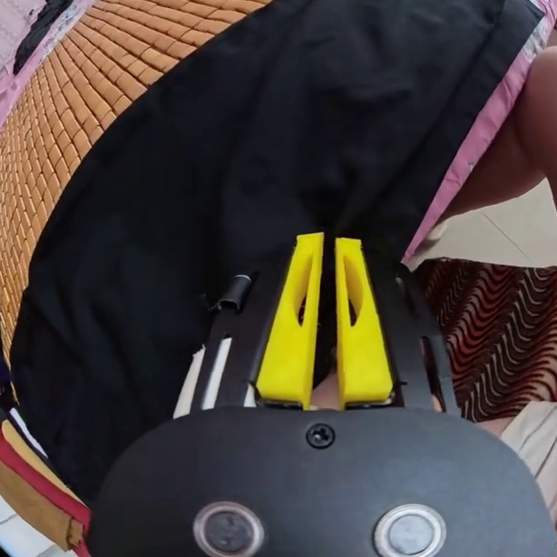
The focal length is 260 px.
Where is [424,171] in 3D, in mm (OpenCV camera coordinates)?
(153, -112, 224)

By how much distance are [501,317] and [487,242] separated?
26.26 inches

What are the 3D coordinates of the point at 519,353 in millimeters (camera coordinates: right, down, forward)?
(324, 124, 247)

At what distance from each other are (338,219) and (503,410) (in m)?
0.337

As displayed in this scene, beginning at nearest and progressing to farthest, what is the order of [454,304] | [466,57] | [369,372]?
[369,372]
[466,57]
[454,304]

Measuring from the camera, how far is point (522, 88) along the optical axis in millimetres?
203

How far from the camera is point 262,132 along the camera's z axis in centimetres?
22.4

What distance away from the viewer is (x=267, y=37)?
209 millimetres

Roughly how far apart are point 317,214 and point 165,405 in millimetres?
268

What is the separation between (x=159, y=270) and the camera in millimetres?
230

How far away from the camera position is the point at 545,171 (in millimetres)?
241

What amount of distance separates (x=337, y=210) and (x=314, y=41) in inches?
7.83

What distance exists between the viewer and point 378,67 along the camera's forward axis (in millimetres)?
209

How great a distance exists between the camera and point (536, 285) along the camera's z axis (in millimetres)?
247

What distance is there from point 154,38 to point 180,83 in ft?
0.854

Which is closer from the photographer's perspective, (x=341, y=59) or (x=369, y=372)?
(x=369, y=372)

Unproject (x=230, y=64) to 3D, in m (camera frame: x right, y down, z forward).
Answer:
(-0.064, -0.226, 0.216)

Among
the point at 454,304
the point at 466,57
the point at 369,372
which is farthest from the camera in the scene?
the point at 454,304

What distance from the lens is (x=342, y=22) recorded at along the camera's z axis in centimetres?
19.7

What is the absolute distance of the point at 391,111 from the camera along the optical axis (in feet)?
0.700

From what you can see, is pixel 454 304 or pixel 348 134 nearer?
pixel 348 134

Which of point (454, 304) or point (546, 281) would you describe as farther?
point (454, 304)

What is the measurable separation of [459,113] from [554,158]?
0.196 metres
